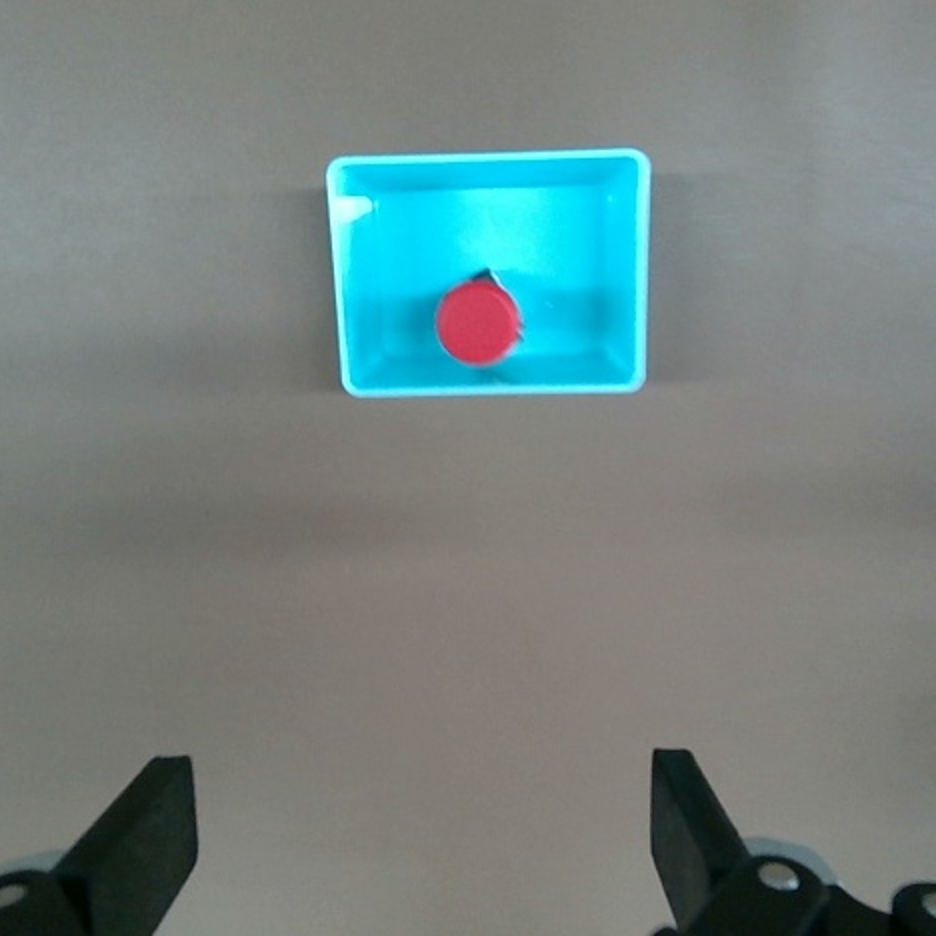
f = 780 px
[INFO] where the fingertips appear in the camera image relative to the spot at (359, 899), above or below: Above.
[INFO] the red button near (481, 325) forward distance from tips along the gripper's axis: 20.2 cm.
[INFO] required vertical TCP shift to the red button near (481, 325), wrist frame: Up: 11.5 cm.
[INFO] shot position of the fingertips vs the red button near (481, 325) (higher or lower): Lower.
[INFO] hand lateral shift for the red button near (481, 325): Right: 1.2 cm.
